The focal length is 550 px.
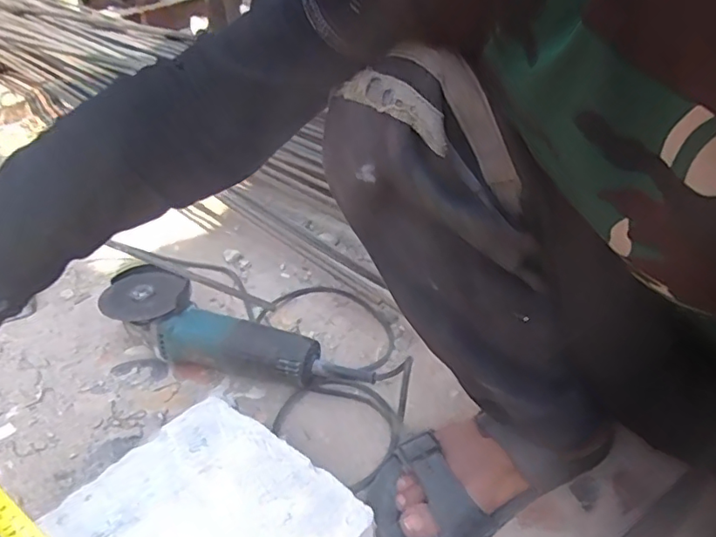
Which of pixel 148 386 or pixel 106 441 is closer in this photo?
pixel 106 441

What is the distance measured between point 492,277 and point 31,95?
1331 mm

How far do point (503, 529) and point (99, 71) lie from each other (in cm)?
119.8

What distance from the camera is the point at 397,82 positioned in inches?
10.21

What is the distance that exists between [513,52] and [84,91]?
119.8cm

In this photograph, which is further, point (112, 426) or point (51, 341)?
point (51, 341)

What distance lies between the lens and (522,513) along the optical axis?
51.7 centimetres

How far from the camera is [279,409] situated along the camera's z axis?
63.3cm

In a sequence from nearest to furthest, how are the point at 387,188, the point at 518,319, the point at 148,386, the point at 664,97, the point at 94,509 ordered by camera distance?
the point at 664,97 → the point at 387,188 → the point at 518,319 → the point at 94,509 → the point at 148,386

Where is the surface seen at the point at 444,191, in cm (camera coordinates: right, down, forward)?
(4.2, -3.8, 27.0)

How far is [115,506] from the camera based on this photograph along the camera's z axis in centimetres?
42.9

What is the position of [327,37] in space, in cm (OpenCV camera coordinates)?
(-1.5, -11.1, 26.3)

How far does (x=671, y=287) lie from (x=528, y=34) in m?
0.118

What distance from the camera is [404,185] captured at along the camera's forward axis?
0.890 ft

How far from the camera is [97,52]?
1.224 m

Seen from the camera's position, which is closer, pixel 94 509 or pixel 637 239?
pixel 637 239

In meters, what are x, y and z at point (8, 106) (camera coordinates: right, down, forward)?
(-0.782, -0.362, 1.232)

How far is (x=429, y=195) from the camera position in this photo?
0.270 meters

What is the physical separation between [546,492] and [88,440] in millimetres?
480

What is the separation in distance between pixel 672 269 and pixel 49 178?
0.347 metres

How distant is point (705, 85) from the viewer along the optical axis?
0.603 feet

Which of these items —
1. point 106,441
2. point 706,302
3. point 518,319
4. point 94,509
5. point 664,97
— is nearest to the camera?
point 664,97

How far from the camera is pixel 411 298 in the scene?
35.7 cm
